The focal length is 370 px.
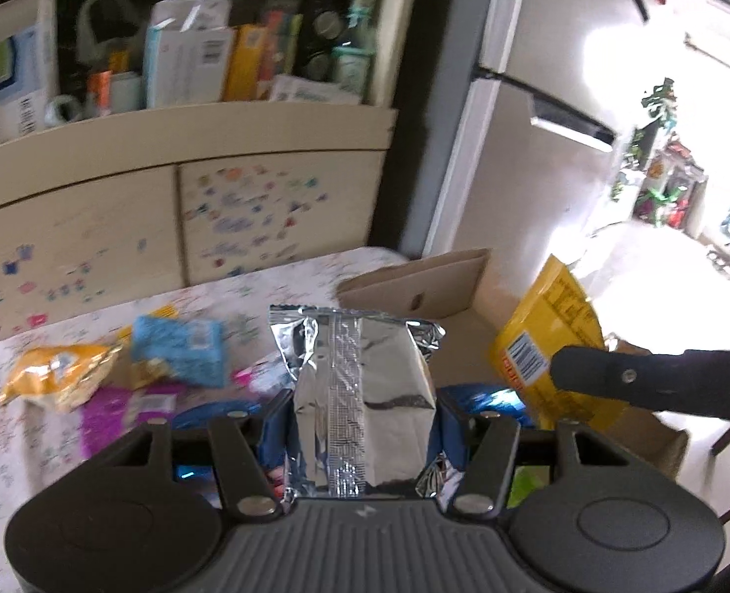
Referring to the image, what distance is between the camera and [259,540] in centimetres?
4.9

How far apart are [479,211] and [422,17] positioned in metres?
0.311

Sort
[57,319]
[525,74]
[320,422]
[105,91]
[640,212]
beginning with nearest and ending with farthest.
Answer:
[320,422]
[105,91]
[57,319]
[525,74]
[640,212]

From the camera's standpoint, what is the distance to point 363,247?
527 millimetres

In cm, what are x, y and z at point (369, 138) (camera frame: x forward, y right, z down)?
(43.7, 0.5, -20.0)

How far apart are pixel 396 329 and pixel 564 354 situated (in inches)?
2.79

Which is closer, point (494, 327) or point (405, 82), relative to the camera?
point (494, 327)

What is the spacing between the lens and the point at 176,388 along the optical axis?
26.3 cm

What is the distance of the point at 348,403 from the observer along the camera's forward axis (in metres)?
0.121

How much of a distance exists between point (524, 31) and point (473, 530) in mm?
494

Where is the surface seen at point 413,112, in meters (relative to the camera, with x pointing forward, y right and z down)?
(0.503, 0.073, -0.279)

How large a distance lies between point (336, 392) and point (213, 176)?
311 millimetres

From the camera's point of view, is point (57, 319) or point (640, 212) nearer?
point (57, 319)

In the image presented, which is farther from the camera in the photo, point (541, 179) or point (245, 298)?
point (541, 179)

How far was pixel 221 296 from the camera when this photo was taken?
15.46 inches

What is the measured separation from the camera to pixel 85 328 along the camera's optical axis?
31.1 cm

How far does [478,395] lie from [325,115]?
33.3 centimetres

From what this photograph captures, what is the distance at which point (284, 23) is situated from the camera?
34.7 cm

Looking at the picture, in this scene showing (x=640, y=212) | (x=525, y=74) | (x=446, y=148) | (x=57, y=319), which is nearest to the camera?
(x=57, y=319)

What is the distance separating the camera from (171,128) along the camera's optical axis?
0.947 feet

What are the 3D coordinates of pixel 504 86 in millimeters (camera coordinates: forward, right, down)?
(373, 169, -258)

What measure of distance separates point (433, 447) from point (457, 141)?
1.463 ft

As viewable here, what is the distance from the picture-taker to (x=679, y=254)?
2.397 metres
